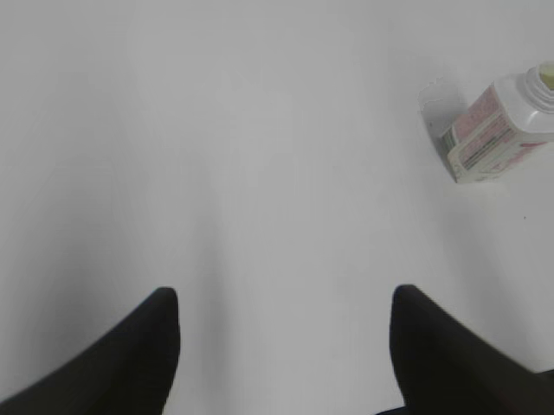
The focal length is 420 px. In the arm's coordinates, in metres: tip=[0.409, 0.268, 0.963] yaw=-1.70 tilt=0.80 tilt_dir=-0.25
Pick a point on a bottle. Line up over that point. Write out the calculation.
Bottle: pixel (508, 124)
Going straight down, the gripper lands at: (248, 357)
Gap right in the image: about 0.180 m
Gap up in the image: about 0.158 m
Image right, in the arm's axes = (cos(yaw), sin(yaw)) = (cos(-1.70), sin(-1.70)) = (-0.129, -0.992)
Image up, in the arm's axes = (-sin(yaw), cos(yaw)) = (0.992, -0.129)
Move = gap right * image right + gap up * image up = 0.180 * (-0.129, -0.992) + 0.158 * (0.992, -0.129) = (0.134, -0.199) m
New position = tip + move = (0.409, 0.268) + (0.134, -0.199) = (0.543, 0.069) m
Distance to move = sqrt(0.134^2 + (-0.199)^2) = 0.240 m
Lined up before moving (within 0.02 m)? 0.240 >= 0.02, so no
